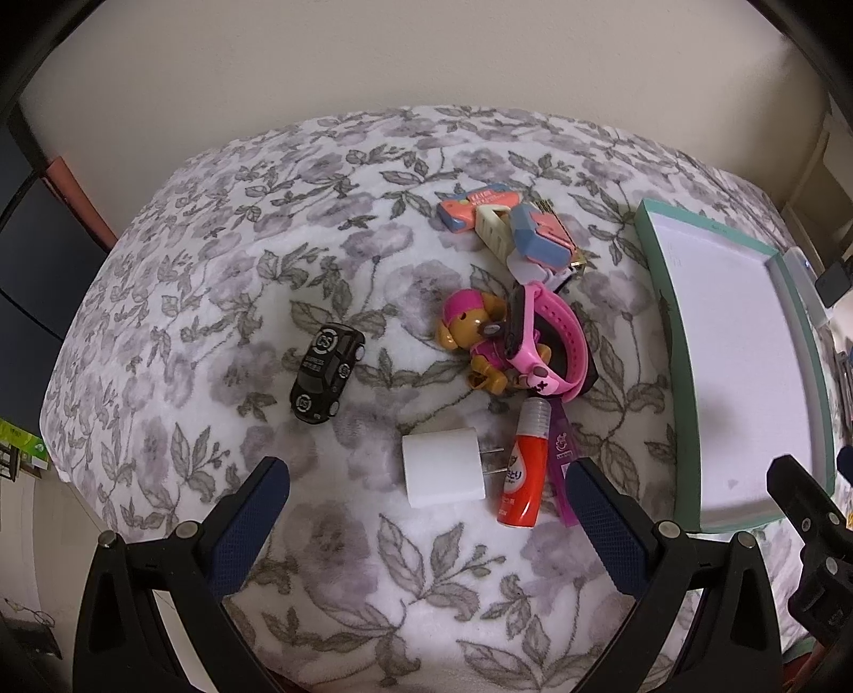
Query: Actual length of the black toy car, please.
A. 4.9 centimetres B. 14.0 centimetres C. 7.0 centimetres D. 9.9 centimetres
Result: C. 7.0 centimetres
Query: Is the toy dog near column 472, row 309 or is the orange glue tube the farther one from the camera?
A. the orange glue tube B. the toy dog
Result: B. the toy dog
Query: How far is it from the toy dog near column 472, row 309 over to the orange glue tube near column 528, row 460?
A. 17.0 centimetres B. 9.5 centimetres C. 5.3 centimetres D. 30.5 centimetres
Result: B. 9.5 centimetres
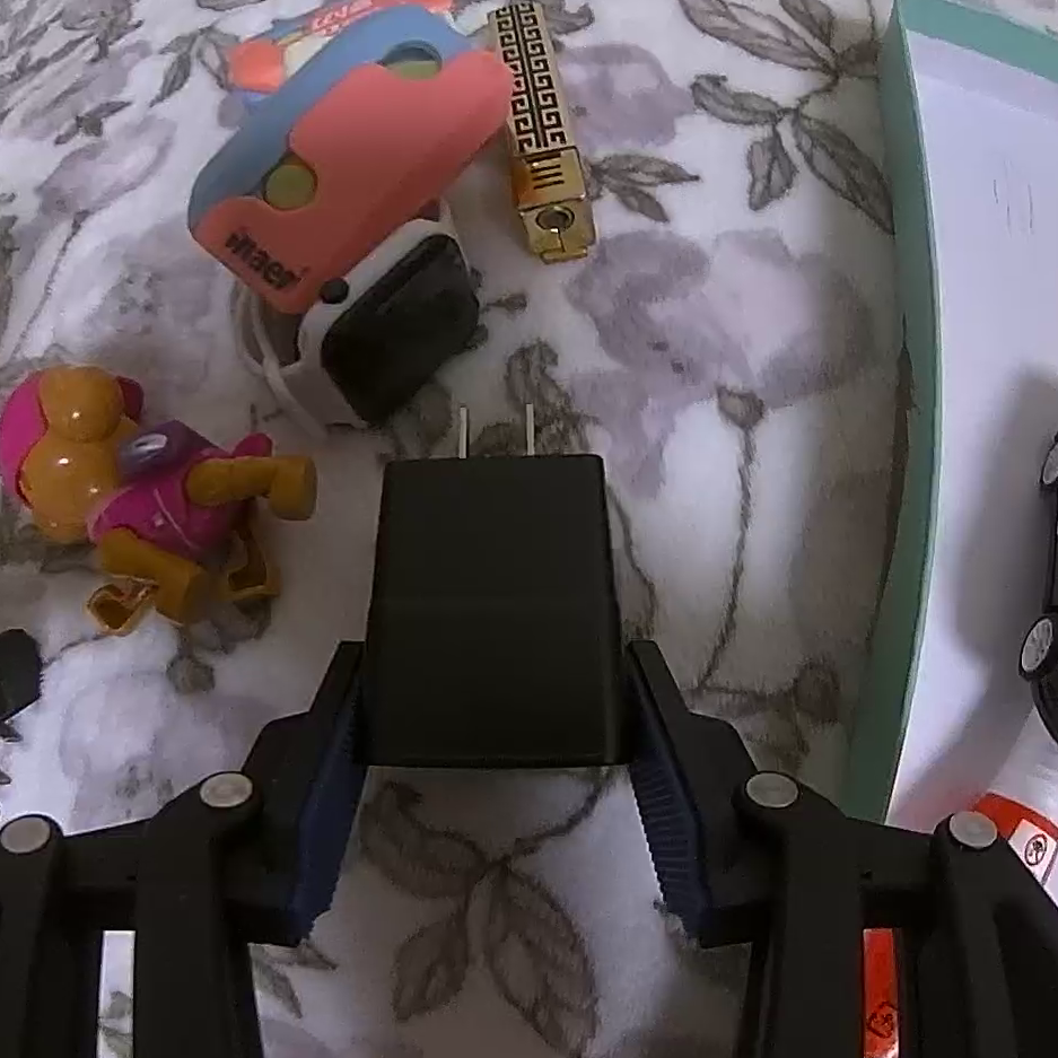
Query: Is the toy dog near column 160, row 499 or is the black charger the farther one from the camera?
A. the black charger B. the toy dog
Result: B. the toy dog
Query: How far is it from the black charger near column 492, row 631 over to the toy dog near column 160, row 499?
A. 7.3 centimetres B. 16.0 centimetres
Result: A. 7.3 centimetres
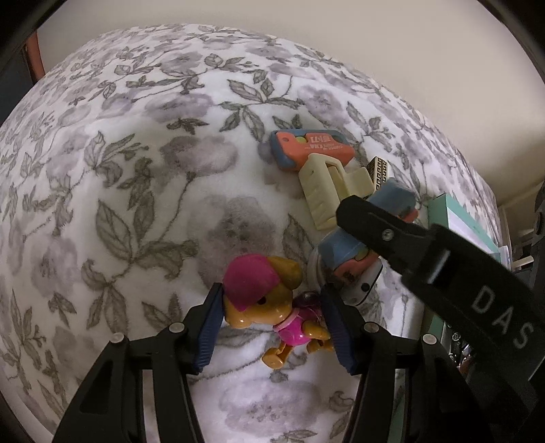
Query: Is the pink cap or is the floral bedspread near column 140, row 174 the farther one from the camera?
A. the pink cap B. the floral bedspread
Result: B. the floral bedspread
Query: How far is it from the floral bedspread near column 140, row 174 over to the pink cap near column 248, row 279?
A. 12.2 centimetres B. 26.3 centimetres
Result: A. 12.2 centimetres
